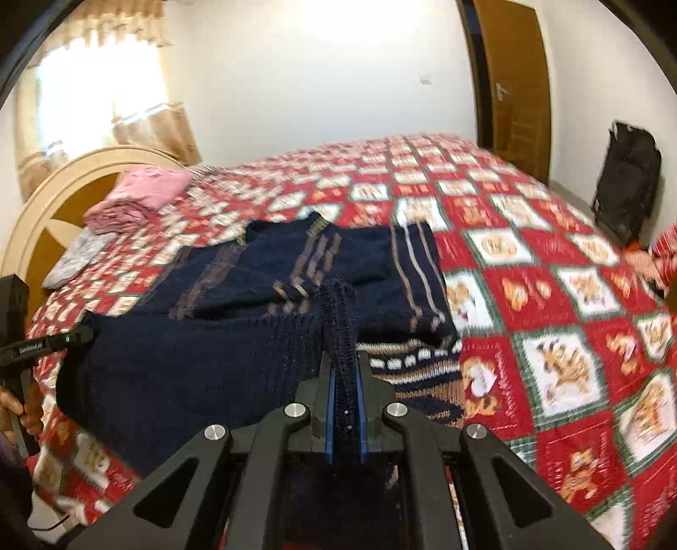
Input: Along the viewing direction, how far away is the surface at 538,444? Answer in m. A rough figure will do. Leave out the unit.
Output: 0.12
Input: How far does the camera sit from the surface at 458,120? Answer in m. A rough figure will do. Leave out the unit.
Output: 1.75
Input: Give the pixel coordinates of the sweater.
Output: 296,262
